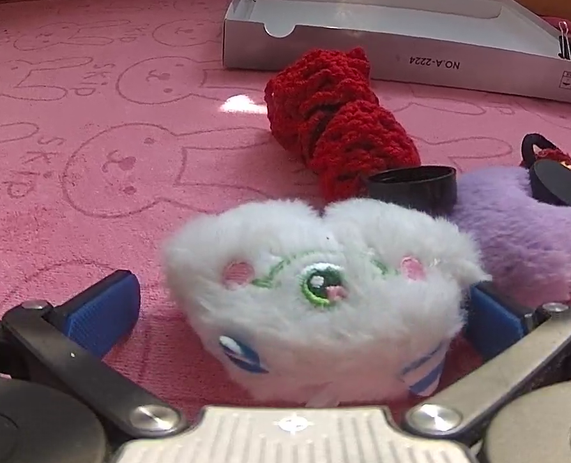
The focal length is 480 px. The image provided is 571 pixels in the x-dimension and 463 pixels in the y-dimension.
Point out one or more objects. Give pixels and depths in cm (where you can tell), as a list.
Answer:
- purple plush (520, 230): 14.9 cm
- black cap ring (413, 185)
- white fluffy plush (316, 294): 11.4 cm
- open grey box (398, 44): 29.8 cm

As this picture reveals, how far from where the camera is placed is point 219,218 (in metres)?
0.128

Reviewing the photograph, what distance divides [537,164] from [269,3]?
37.7 centimetres

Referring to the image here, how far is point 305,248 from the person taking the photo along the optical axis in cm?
12.0

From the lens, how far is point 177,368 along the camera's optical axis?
14.4cm

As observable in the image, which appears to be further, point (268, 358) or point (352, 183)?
point (352, 183)

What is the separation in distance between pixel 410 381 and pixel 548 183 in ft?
0.329

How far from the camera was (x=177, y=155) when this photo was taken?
233 millimetres

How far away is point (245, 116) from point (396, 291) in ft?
0.590

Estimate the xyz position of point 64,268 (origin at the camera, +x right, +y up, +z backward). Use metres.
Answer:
(-0.085, -0.016, -0.171)

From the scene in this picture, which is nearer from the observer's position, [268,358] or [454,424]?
[454,424]

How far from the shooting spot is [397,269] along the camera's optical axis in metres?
0.122

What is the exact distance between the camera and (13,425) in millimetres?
57

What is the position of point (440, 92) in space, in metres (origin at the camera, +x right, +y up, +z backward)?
(0.108, 0.095, -0.310)

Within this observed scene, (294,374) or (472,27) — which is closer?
(294,374)

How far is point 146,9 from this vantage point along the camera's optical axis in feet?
1.450

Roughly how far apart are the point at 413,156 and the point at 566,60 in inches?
8.39

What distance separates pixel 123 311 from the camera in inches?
5.38
